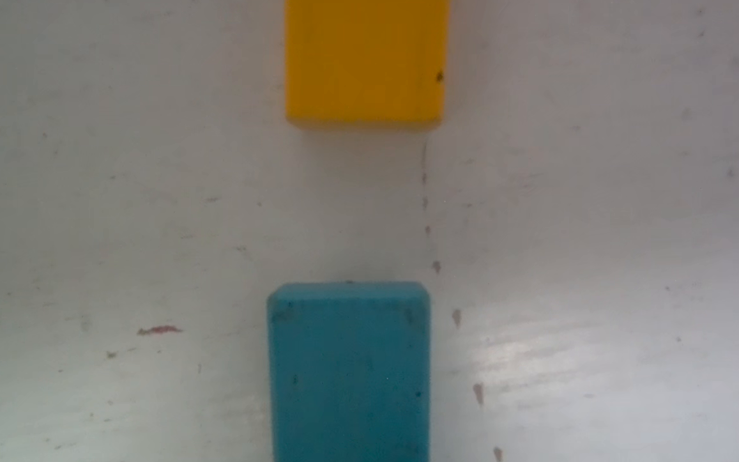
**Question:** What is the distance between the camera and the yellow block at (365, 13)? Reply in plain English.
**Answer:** It's about 3 inches away.

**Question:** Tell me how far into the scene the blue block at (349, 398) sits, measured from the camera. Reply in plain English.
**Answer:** It's roughly 3 inches from the lens.

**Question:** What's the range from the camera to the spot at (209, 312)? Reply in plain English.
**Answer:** 4 inches from the camera.

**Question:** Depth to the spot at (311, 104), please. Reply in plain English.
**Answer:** Its depth is about 3 inches.

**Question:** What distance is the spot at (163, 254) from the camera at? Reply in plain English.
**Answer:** Around 4 inches.

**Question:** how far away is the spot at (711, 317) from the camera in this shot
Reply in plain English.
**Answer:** Around 4 inches.

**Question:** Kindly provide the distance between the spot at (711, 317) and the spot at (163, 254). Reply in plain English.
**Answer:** Straight line: 5 inches.

